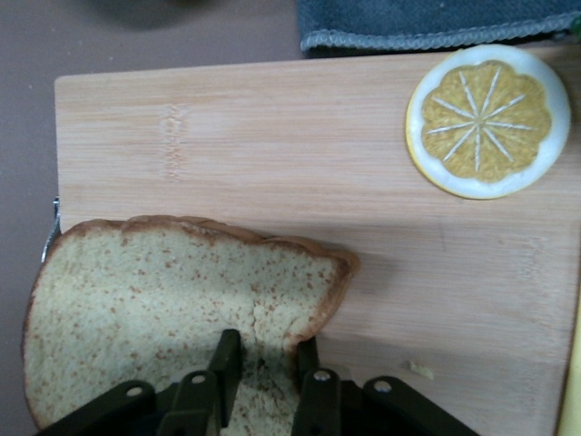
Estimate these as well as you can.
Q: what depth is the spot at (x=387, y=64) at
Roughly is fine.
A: 6 inches
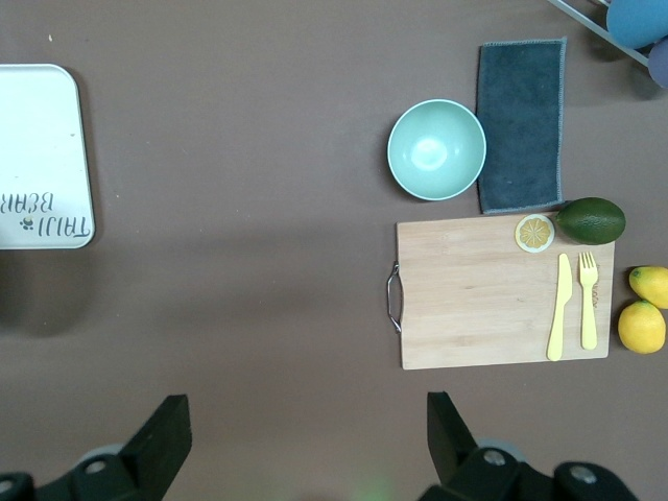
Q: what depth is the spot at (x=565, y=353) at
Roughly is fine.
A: 25 inches
